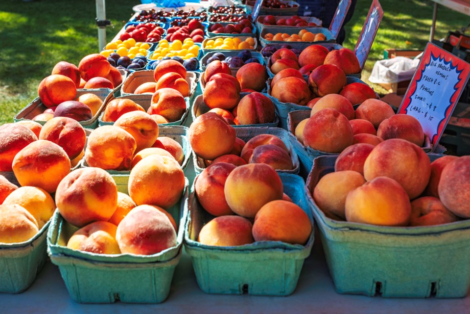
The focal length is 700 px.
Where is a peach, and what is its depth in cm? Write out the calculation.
Location: (400, 165)
Endpoints: (369, 154), (429, 175)
Apparent size = sqrt((429 - 369)**2 + (175 - 154)**2) = 64 px
Real size ~ 7.7 cm
Distance = focal length * real size / apparent size = 700 * 7.7 / 64 = 84.2 cm
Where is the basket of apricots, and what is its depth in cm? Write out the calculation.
Location: (229, 43)
Endpoints: (202, 44), (257, 42)
Apparent size = sqrt((257 - 202)**2 + (44 - 42)**2) = 55 px
Real size ~ 14.4 cm
Distance = focal length * real size / apparent size = 700 * 14.4 / 55 = 183.3 cm
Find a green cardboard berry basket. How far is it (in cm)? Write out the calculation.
Location: (115, 267)
Endpoints: (58, 268), (177, 263)
Apparent size = sqrt((177 - 58)**2 + (268 - 263)**2) = 119 px
Real size ~ 13.8 cm
Distance = focal length * real size / apparent size = 700 * 13.8 / 119 = 81.2 cm
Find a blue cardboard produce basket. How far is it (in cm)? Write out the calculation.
Location: (247, 257)
Endpoints: (192, 263), (312, 245)
Apparent size = sqrt((312 - 192)**2 + (263 - 245)**2) = 121 px
Real size ~ 14.3 cm
Distance = focal length * real size / apparent size = 700 * 14.3 / 121 = 82.7 cm
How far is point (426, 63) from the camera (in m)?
1.15
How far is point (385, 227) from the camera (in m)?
0.78
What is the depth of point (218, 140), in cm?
101.7
